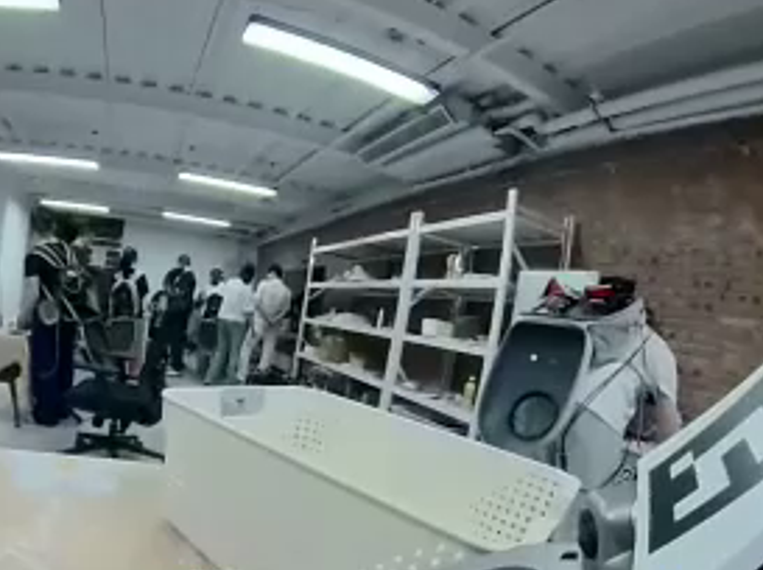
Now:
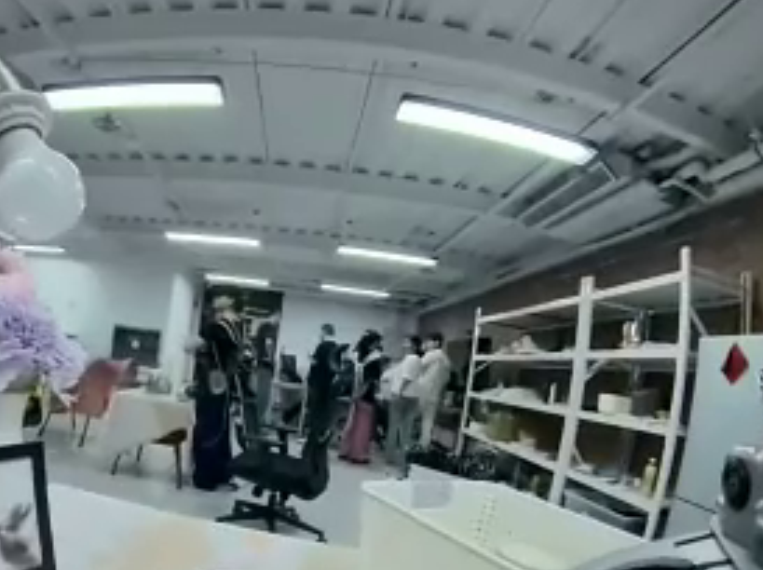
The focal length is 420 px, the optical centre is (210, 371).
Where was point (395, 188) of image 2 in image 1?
[239, 115]
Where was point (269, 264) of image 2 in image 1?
[109, 189]
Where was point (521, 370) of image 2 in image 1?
[352, 297]
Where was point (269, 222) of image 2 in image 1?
[109, 143]
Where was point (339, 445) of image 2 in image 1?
[173, 370]
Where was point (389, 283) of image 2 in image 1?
[231, 213]
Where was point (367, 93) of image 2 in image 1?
[216, 12]
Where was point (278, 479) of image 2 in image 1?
[116, 407]
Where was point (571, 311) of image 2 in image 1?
[400, 243]
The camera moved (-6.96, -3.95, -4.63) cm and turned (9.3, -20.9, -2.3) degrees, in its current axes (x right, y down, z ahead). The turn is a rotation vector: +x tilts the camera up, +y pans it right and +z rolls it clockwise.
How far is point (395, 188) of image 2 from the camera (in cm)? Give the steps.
Match in image 1: (239, 115)
Lens distortion: too large to triangulate
Depth by eye ≈ 355.7 cm
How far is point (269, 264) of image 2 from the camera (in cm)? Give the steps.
Match in image 1: (109, 189)
Lens distortion: too large to triangulate
Depth by eye ≈ 508.6 cm
